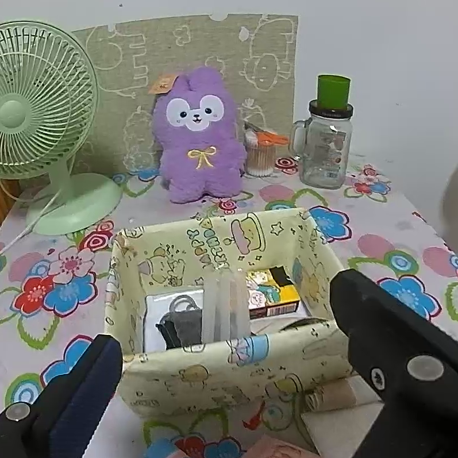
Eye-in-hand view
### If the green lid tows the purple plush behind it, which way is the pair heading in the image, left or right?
Right

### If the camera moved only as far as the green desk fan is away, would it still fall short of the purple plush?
Yes

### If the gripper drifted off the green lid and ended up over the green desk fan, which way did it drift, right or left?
Left

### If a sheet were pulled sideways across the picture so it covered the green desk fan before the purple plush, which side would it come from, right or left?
Left

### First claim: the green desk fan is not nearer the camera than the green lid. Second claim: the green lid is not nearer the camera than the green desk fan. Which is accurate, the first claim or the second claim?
The second claim

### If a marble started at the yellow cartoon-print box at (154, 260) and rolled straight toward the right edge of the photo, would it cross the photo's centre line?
Yes

